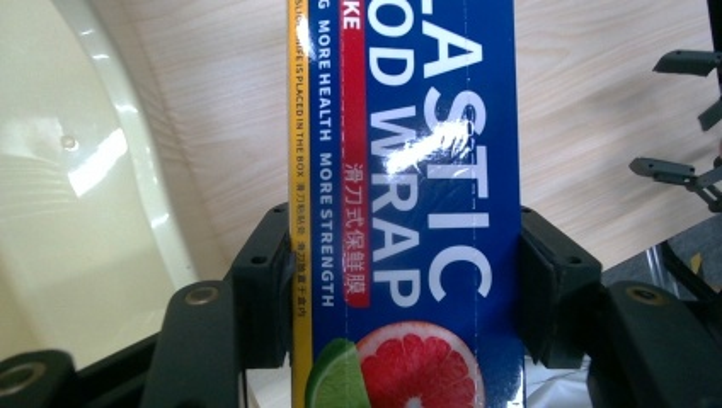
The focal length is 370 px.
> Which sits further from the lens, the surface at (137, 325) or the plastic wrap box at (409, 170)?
The surface at (137, 325).
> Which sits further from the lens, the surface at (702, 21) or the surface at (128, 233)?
The surface at (702, 21).
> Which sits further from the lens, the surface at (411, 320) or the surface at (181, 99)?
The surface at (181, 99).
